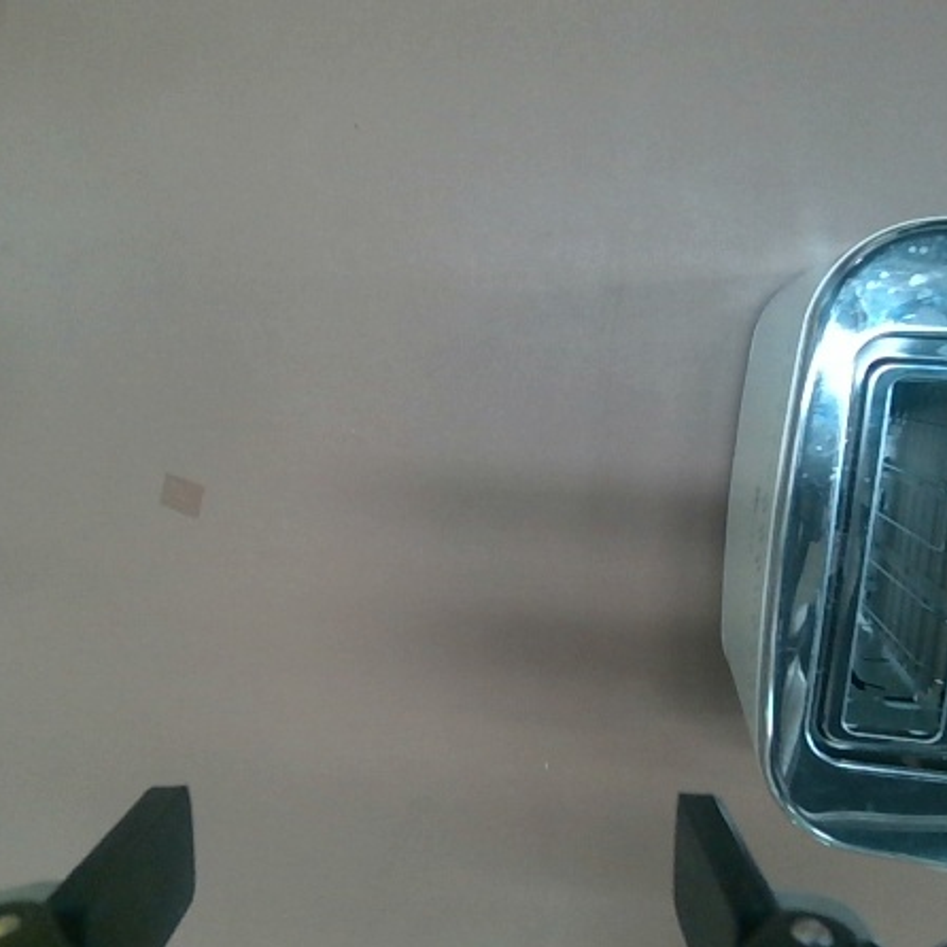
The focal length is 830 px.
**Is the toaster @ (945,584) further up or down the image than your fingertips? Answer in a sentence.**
The toaster @ (945,584) is further up in the image.

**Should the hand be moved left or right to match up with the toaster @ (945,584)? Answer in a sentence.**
The lateral correction needed for the toaster @ (945,584) is to the right.

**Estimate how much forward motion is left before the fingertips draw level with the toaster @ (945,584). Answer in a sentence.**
Measured along the approach axis, the fingertips are short of the toaster @ (945,584) by 16.0 cm.

